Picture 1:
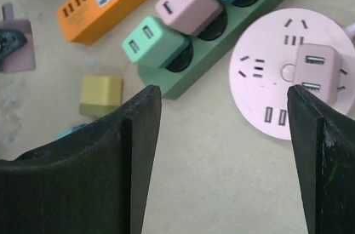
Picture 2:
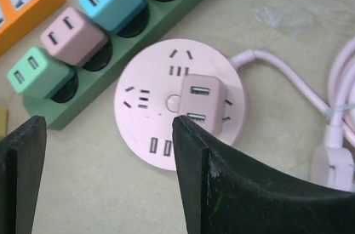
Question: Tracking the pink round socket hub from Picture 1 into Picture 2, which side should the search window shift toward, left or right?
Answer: left

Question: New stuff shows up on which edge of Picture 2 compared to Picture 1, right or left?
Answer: right

